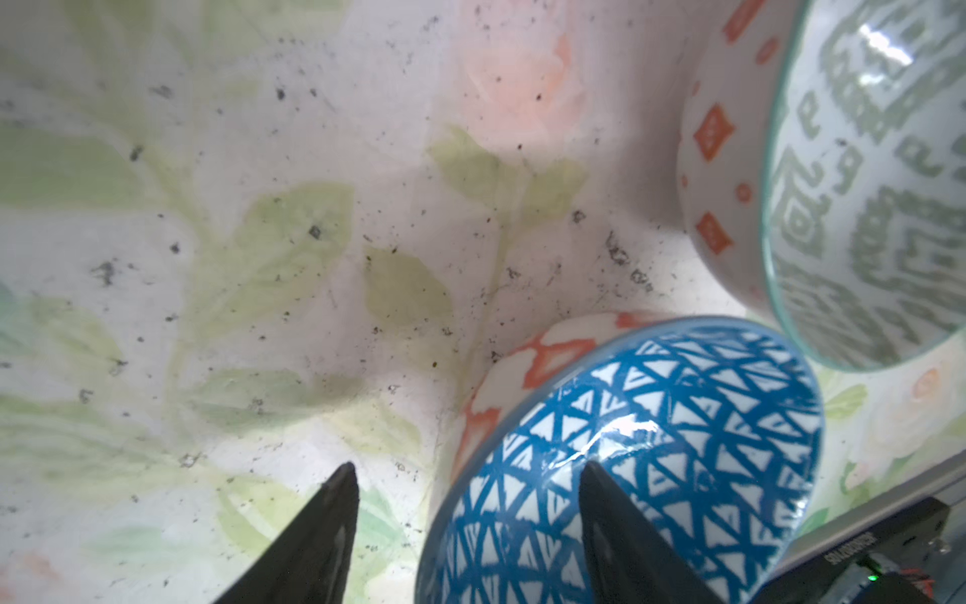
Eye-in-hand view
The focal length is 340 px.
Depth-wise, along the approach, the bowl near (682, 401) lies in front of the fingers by 1.2 inches.
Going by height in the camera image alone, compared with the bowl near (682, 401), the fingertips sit lower.
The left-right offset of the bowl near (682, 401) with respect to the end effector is 3.1 inches to the right.
